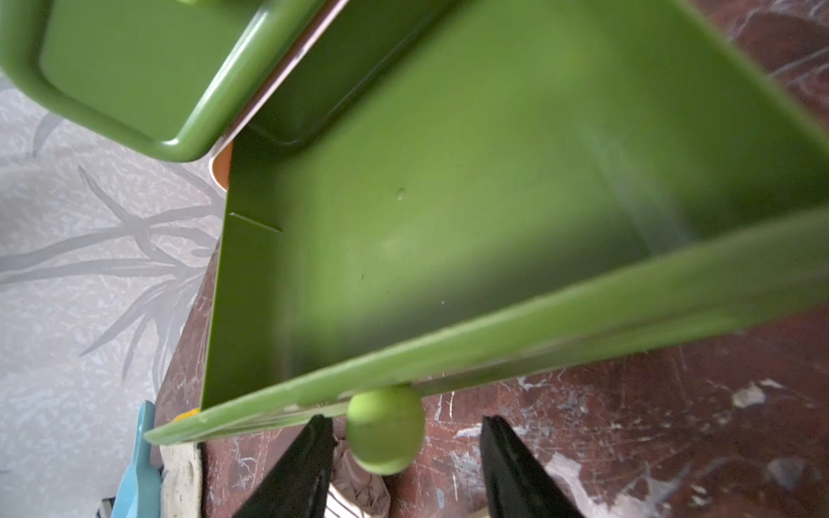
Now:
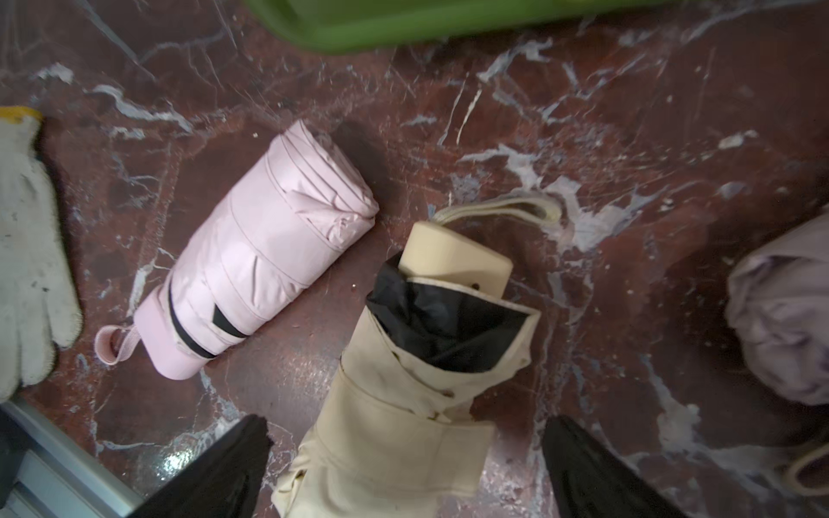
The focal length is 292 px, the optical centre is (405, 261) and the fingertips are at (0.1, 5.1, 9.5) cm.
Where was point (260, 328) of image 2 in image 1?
out of view
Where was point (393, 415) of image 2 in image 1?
out of view
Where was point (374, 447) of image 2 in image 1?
out of view
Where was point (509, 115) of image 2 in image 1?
[489, 385]
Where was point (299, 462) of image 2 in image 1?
out of view
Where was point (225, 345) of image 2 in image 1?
out of view
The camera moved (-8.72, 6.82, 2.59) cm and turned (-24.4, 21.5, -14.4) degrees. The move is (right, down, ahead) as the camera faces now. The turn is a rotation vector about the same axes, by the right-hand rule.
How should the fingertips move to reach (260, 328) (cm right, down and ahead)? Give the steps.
Match in image 1: out of view, so can't triangulate
Depth by eye: about 18.7 cm
Right of the camera: about -9.3 cm
Down from the camera: about 4.0 cm
Offset = (right, down, depth) - fingertips = (-9.3, 4.0, 18.7) - (0.1, 5.1, 9.5) = (-9.4, -1.1, 9.2) cm
If I closed now, would that point be between the fingertips? no
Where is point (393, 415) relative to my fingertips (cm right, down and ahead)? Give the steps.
Match in image 1: out of view, so can't triangulate
Depth by eye: about 11.3 cm
Right of the camera: about -0.4 cm
Down from the camera: about 5.6 cm
Offset = (right, down, depth) - fingertips = (-0.4, 5.6, 11.3) - (0.1, 5.1, 9.5) = (-0.5, 0.5, 1.8) cm
If I closed now, would that point be between the fingertips? maybe
